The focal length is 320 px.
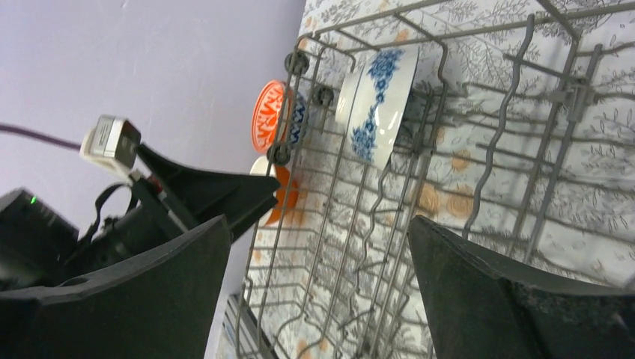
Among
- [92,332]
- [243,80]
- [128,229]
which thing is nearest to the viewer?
[92,332]

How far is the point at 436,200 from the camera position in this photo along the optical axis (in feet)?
1.03

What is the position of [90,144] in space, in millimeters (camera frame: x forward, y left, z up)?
(283, 203, 34)

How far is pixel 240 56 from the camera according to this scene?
0.61 m

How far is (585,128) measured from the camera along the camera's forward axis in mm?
222

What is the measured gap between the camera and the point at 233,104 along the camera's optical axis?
627 millimetres

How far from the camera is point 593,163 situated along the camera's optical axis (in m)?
0.22

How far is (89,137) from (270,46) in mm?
430

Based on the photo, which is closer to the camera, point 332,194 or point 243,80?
point 332,194

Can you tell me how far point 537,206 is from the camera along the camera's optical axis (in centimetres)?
24.1

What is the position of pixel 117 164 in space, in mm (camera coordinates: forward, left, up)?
(281, 178, 17)

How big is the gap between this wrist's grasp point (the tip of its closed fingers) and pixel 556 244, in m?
0.19

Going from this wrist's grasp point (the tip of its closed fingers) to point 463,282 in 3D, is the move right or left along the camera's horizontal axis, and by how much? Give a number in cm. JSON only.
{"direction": "right", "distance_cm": 4.1}

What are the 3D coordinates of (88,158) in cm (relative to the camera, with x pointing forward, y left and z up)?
(28.3, 20.4, 2.2)

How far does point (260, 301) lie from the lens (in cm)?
61.0

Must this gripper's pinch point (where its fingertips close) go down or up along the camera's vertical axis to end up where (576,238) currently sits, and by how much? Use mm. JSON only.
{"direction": "down", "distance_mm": 19}

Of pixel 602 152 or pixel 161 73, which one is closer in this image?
pixel 602 152

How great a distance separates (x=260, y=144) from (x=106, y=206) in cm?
30.0

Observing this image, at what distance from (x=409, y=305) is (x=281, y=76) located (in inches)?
19.94

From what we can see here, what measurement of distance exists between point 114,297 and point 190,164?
1.943ft

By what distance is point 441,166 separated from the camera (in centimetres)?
31.5

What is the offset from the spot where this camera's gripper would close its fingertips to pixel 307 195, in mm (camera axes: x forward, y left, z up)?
(360, 20, -1)

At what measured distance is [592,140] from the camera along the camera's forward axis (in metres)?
0.22

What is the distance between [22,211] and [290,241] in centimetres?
35.6

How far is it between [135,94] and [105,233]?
36.1cm

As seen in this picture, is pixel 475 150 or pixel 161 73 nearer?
pixel 475 150

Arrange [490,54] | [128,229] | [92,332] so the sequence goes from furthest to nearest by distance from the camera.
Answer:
[490,54], [128,229], [92,332]
